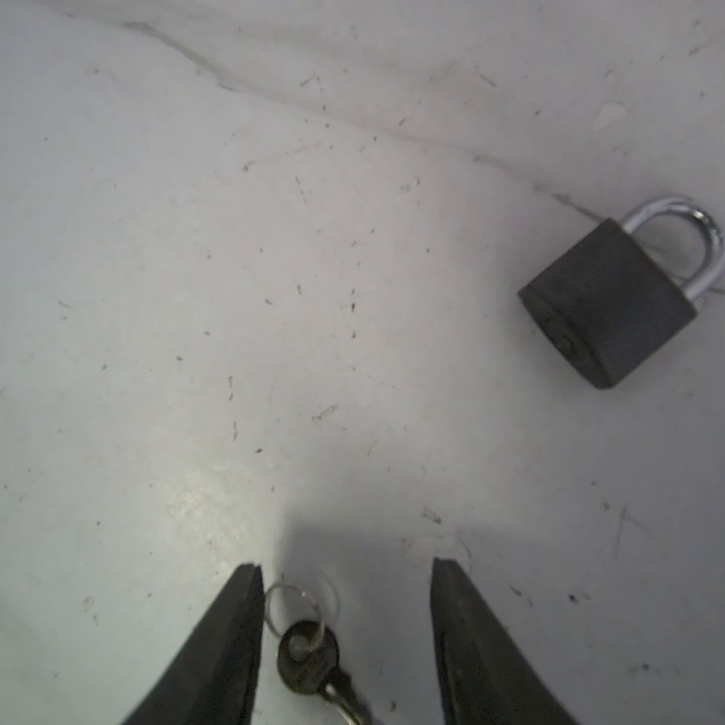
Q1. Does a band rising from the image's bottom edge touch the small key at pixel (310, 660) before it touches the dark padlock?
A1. yes

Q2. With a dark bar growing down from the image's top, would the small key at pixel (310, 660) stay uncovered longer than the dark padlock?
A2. yes

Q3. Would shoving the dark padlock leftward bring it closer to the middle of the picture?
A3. yes

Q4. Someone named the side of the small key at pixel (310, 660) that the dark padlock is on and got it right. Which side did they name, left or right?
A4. right

